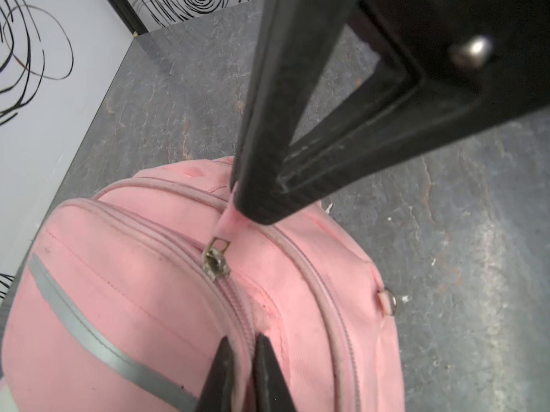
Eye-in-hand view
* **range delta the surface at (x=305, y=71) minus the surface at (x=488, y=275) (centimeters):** -17.0
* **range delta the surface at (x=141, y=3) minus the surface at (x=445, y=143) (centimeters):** 51.3
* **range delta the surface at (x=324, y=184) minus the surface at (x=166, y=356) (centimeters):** -3.0
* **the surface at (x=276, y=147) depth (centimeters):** 6.5
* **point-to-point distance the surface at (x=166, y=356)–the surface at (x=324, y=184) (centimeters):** 10.0
